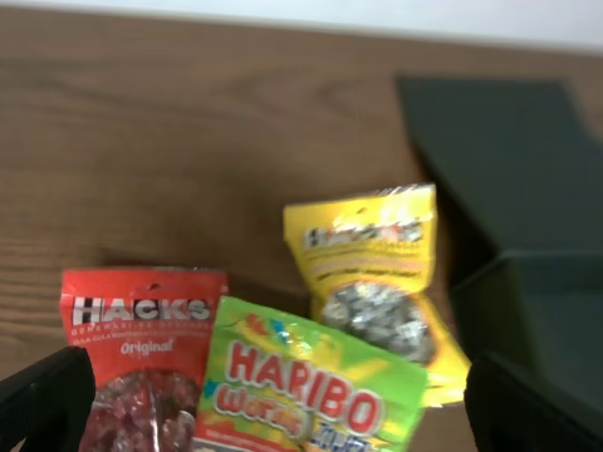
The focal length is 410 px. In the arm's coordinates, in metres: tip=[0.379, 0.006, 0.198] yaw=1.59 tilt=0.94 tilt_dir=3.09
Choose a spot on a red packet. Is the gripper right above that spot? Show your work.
Red packet: at (138, 313)
Going straight down, the gripper lands at: (246, 412)
Gap right in the picture: about -0.071 m
Gap up in the picture: about 0.057 m
Picture right, in the arm's axes = (cos(yaw), sin(yaw)) = (cos(1.59), sin(1.59)) = (-0.019, 1.000)
Picture up, in the arm's axes = (-sin(yaw), cos(yaw)) = (-1.000, -0.019)
Move = gap right * picture right + gap up * picture up = -0.071 * (-0.019, 1.000) + 0.057 * (-1.000, -0.019) = (-0.056, -0.072) m
New position = tip + move = (0.379, 0.006) + (-0.056, -0.072) = (0.323, -0.066) m
Distance to move = sqrt((-0.056)^2 + (-0.072)^2) = 0.091 m
Lined up (within 0.02 m)? 0.091 >= 0.02, so no
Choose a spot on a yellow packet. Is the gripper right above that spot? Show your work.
Yellow packet: at (362, 237)
Going straight down, the gripper lands at: (246, 412)
Gap right in the picture: about 0.082 m
Gap up in the picture: about 0.119 m
Picture right, in the arm's axes = (cos(yaw), sin(yaw)) = (cos(1.59), sin(1.59)) = (-0.019, 1.000)
Picture up, in the arm's axes = (-sin(yaw), cos(yaw)) = (-1.000, -0.019)
Move = gap right * picture right + gap up * picture up = 0.082 * (-0.019, 1.000) + 0.119 * (-1.000, -0.019) = (-0.121, 0.080) m
New position = tip + move = (0.379, 0.006) + (-0.121, 0.080) = (0.258, 0.086) m
Distance to move = sqrt((-0.121)^2 + 0.080^2) = 0.145 m
Lined up (within 0.02 m)? 0.145 >= 0.02, so no
